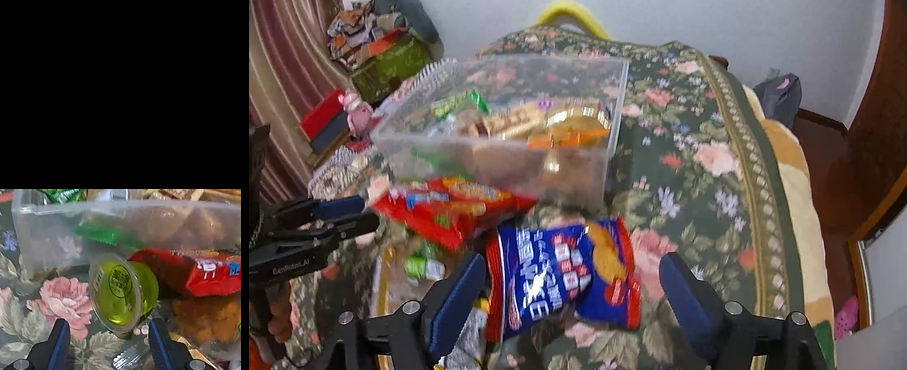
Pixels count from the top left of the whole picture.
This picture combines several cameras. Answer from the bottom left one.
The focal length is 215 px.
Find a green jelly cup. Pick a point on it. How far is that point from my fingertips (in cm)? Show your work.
Where the fingertips would meet: at (110, 325), depth ≈ 13.1 cm
Green jelly cup: at (123, 297), depth ≈ 14.4 cm
Ahead = object depth − fingertip depth = 14.4 − 13.1 = 1.3 cm
Right of the fingertips ≈ 0.9 cm
Down from the fingertips ≈ -1.6 cm
Straight-line distance = √(ahead² + right² + down²) = √(1.3² + 0.9² + (-1.6)²) = 2.2 cm
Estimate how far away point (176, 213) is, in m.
0.164
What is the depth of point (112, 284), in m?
0.150
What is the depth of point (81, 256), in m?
0.183
